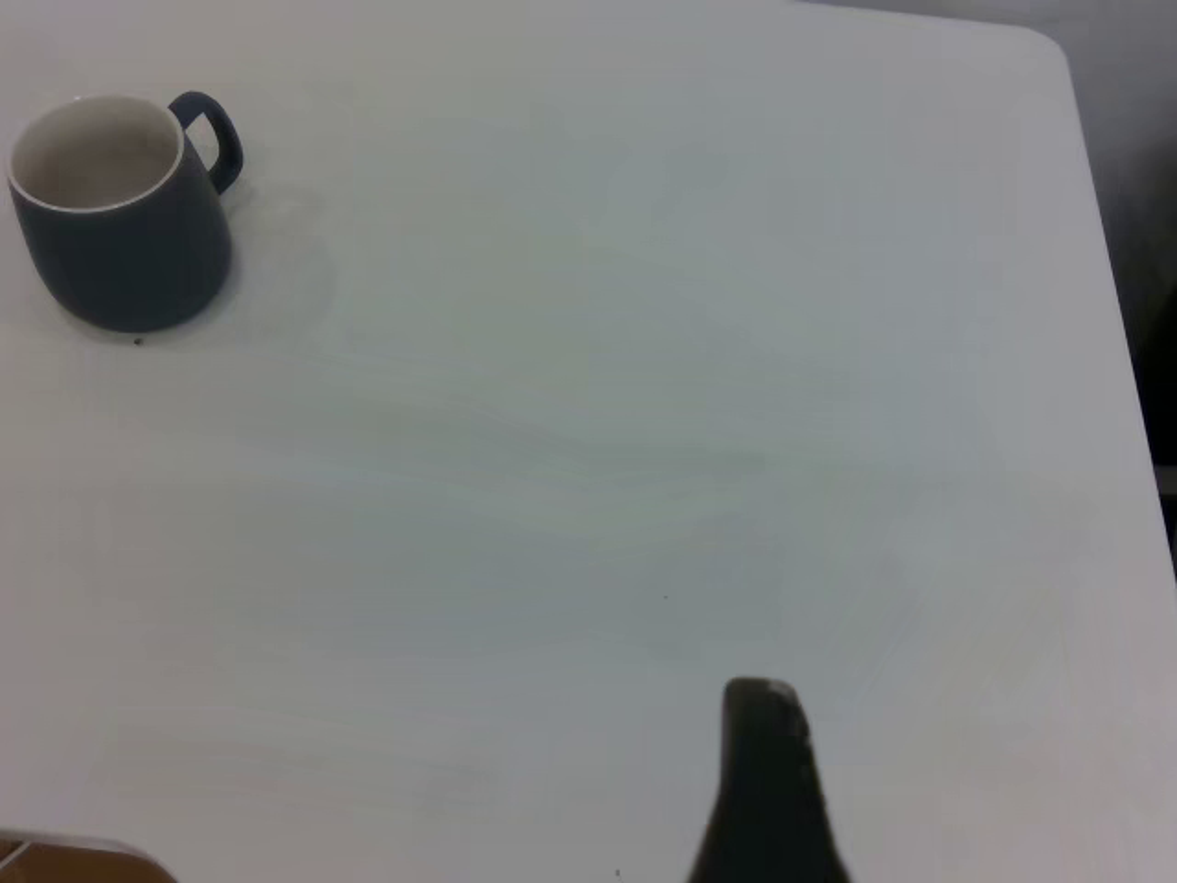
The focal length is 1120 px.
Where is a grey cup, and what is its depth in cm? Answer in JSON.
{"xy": [118, 232], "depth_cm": 51.8}
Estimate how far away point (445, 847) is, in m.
0.459
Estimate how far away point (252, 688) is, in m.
0.490
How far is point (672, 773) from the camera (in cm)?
47.8
